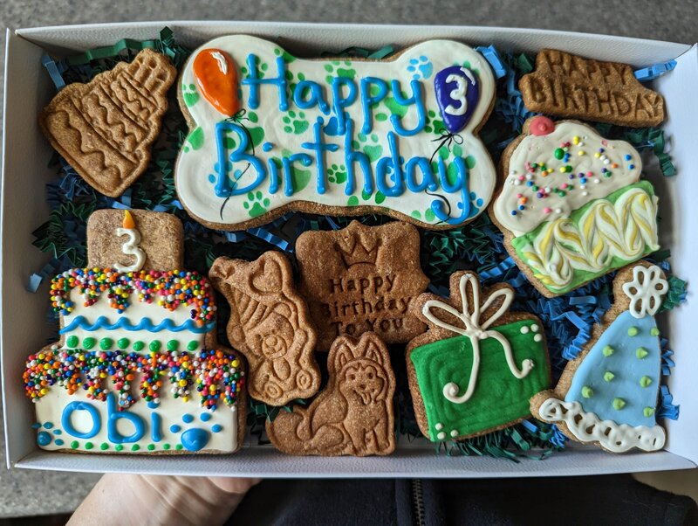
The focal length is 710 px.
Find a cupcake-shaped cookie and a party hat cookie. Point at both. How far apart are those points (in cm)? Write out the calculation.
Cupcake-shaped cookie: pixel (572, 205), depth ≈ 34.5 cm
Party hat cookie: pixel (614, 371), depth ≈ 34.8 cm
Difference in the image plane ≈ 8.4 cm
Depth difference = 34.8 − 34.5 = 0.3 cm
Total distance = √(difference in the image plane² + depth difference²) = √(8.4² + 0.3²) = 8.4 cm
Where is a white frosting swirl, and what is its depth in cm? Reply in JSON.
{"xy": [558, 178], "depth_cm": 34.1}
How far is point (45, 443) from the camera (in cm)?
33.2
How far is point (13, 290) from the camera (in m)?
0.324
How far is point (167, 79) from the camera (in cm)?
33.4
